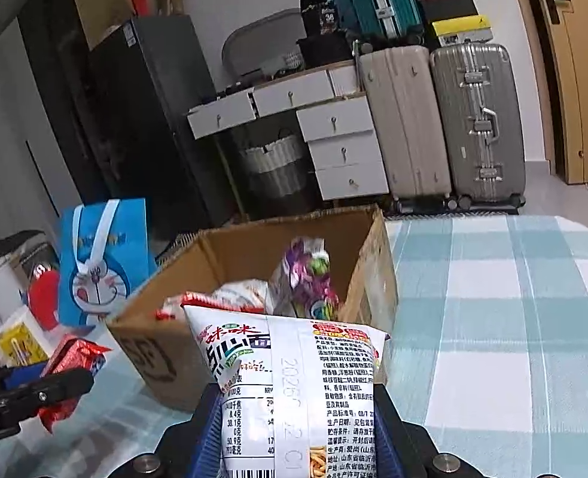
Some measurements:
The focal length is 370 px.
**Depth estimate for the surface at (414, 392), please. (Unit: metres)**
0.3 m

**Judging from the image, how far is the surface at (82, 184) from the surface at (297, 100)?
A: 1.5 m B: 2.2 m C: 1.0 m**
B

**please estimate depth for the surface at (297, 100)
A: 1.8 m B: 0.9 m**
A

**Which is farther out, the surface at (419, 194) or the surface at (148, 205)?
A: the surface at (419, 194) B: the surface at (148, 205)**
B

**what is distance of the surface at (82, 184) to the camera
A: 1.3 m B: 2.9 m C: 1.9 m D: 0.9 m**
B

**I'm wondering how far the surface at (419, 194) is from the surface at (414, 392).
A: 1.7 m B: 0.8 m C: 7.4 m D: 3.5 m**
A

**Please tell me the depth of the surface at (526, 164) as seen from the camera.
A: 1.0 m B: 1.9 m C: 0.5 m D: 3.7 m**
B

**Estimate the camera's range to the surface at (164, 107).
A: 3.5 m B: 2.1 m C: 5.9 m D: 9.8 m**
B

